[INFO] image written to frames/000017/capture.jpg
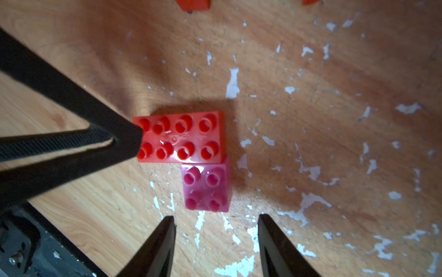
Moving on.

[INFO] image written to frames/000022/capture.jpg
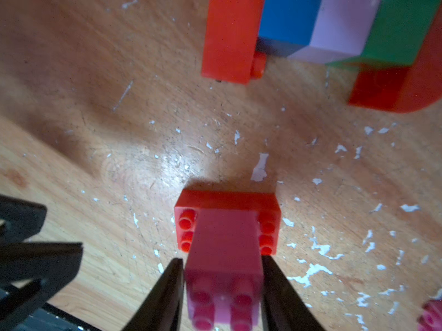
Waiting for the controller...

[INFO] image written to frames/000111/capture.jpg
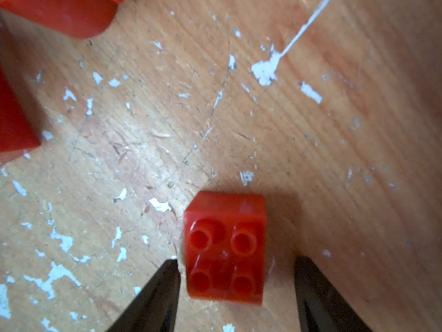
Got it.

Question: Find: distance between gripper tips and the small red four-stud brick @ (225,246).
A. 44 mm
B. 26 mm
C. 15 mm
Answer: B. 26 mm

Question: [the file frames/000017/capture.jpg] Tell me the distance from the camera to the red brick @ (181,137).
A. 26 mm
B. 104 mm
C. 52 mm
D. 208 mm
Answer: B. 104 mm

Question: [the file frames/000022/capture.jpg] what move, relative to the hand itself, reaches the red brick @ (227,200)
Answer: Right by 3 mm, up by 14 mm and forward by 34 mm

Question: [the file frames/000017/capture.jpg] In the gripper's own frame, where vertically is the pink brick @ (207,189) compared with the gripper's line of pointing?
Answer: Up by 11 mm

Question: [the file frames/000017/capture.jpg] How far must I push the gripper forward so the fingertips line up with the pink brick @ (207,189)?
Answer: 15 mm

